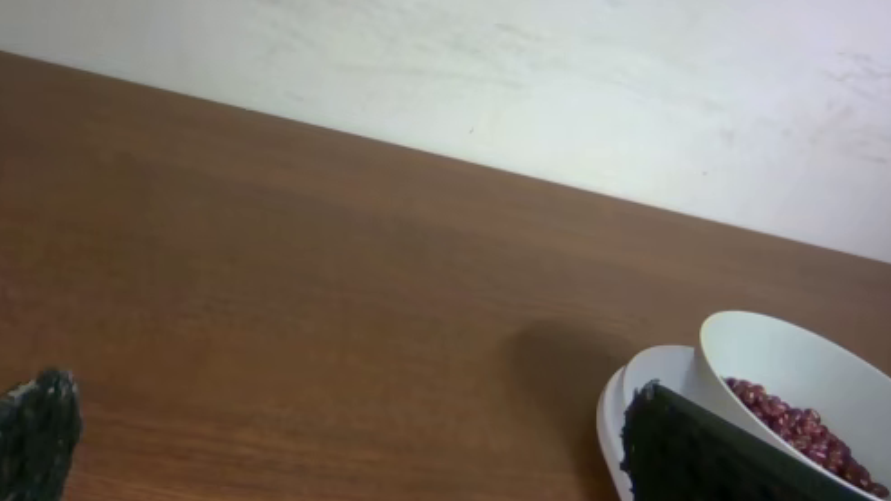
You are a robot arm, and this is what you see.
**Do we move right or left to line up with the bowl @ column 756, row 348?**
right

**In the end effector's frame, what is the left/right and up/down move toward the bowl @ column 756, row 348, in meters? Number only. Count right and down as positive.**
0.223, 0.145

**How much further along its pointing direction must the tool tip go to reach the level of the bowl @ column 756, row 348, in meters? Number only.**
0.190

